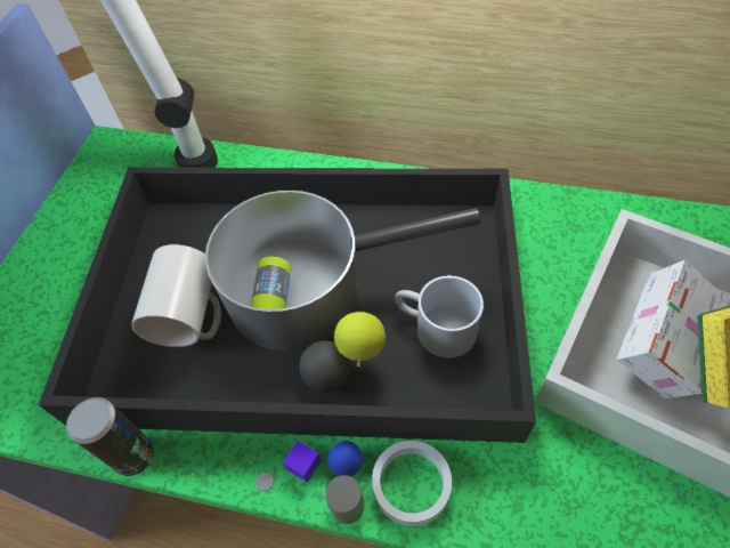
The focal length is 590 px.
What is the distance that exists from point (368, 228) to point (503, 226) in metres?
0.213

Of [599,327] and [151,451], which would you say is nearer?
[151,451]

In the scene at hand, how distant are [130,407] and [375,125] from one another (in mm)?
631

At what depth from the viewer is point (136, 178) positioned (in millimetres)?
953

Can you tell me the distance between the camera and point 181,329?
2.728 feet

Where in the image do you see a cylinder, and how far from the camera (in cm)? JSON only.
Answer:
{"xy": [345, 499], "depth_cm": 66.5}

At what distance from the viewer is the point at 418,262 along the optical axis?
0.908 m

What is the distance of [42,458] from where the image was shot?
2.520 ft

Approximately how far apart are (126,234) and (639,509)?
802mm

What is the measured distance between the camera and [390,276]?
2.937ft

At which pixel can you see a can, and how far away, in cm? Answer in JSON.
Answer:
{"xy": [110, 436], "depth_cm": 65.5}

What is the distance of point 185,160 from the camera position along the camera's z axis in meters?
1.010

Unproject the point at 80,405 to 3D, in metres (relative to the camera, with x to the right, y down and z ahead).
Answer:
(-0.317, 0.147, 0.662)

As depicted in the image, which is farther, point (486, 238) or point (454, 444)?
point (486, 238)

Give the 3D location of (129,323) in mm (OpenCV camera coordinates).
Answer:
(-345, 73, 872)

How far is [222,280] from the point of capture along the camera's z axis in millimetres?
855

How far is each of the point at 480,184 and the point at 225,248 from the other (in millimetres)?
400

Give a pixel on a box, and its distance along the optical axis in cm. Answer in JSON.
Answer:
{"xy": [670, 330], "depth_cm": 72.8}

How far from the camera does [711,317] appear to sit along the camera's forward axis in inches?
27.05

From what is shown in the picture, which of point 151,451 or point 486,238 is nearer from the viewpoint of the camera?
point 151,451
